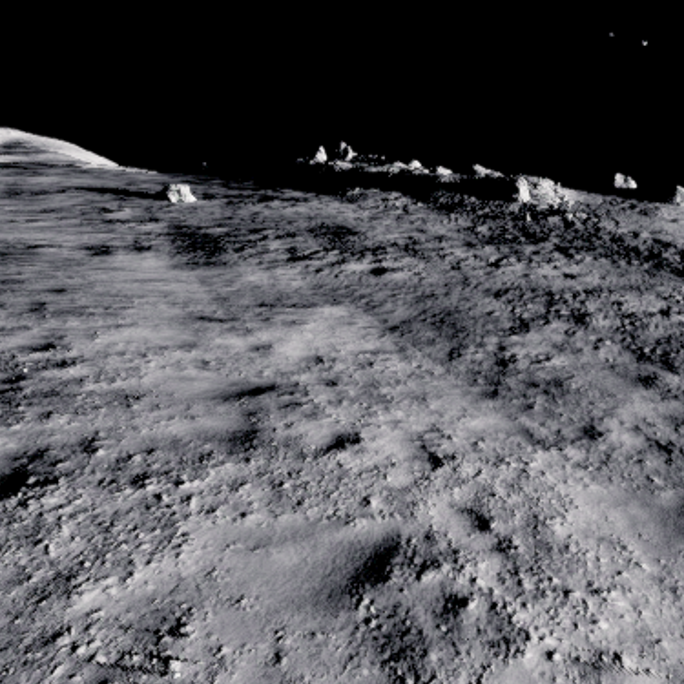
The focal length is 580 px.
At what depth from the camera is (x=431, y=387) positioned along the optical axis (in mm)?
10064

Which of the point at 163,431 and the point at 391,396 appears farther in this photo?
the point at 391,396

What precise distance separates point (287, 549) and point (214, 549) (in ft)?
1.81

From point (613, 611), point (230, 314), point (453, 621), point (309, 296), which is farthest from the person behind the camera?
point (309, 296)

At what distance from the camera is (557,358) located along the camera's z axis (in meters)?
12.8

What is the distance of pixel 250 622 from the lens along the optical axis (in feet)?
13.4

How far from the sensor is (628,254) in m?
29.4

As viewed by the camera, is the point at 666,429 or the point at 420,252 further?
the point at 420,252

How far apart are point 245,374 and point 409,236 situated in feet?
69.0

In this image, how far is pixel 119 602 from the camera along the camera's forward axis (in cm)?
416

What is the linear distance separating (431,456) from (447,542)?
1.82 metres

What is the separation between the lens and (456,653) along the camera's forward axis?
3.94m

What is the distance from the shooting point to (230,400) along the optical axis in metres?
7.99

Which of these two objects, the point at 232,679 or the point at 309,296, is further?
the point at 309,296

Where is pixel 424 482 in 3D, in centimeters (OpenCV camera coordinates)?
(91, 149, 628)

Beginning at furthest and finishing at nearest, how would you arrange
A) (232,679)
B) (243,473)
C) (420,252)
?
(420,252), (243,473), (232,679)

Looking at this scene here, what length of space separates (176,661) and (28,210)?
2632 centimetres

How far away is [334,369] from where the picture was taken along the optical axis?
10.3 m

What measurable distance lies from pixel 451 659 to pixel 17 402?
5560mm

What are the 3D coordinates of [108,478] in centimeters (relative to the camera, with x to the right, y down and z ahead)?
(-202, 120, 562)

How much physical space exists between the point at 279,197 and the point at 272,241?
19389 mm

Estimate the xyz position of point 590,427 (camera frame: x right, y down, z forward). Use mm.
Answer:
(3972, 1361, 8916)

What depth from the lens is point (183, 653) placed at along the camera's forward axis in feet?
12.4
